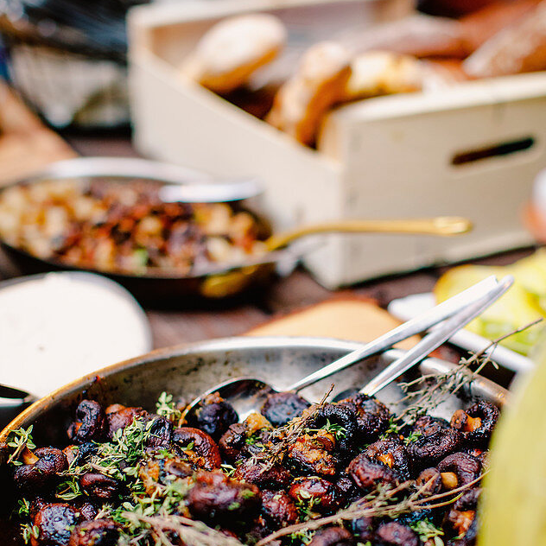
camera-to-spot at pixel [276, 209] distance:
92.0 centimetres
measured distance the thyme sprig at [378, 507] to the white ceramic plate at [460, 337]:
19.3 centimetres
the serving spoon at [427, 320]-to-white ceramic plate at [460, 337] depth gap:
10.3 centimetres
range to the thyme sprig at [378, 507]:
52.9 centimetres
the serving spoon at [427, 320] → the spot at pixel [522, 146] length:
40.2 centimetres
